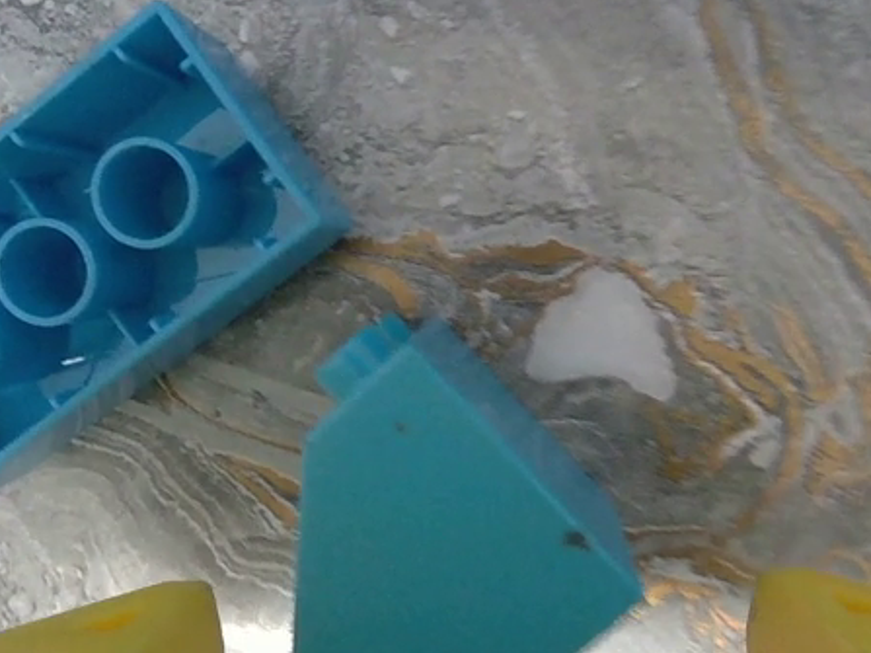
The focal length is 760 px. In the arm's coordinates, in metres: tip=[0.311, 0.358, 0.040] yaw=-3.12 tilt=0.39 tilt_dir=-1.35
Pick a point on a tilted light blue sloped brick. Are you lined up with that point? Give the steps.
Tilted light blue sloped brick: at (435, 566)
Where the gripper would land: (484, 610)
Gap right in the image ≈ -0.005 m
Gap up in the image ≈ 0.010 m
Image right, in the arm's axes = (cos(yaw), sin(yaw)) = (cos(-3.12), sin(-3.12)) = (-1.000, -0.022)
Image up, in the arm's axes = (-sin(yaw), cos(yaw)) = (0.022, -1.000)
Move = gap right × image right + gap up × image up = -0.005 × (-1.000, -0.022) + 0.010 × (0.022, -1.000) = (0.005, -0.010) m
New position = tip + move = (0.311, 0.358) + (0.005, -0.010) = (0.316, 0.348) m
Length of the move = √(0.005² + (-0.010)²) = 0.011 m
Lined up (within 0.02 m)? 0.011 < 0.02, so yes
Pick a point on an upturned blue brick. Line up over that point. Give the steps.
Upturned blue brick: at (65, 254)
Where the gripper would land: (484, 610)
Gap right in the image ≈ -0.053 m
Gap up in the image ≈ 0.045 m
Image right, in the arm's axes = (cos(yaw), sin(yaw)) = (cos(-3.12), sin(-3.12)) = (-1.000, -0.022)
Image up, in the arm's axes = (-sin(yaw), cos(yaw)) = (0.022, -1.000)
Move = gap right × image right + gap up × image up = -0.053 × (-1.000, -0.022) + 0.045 × (0.022, -1.000) = (0.054, -0.044) m
New position = tip + move = (0.311, 0.358) + (0.054, -0.044) = (0.365, 0.314) m
Length of the move = √(0.054² + (-0.044)²) = 0.070 m
Lined up to begin with (within 0.02 m)? 0.070 ≥ 0.02, so no
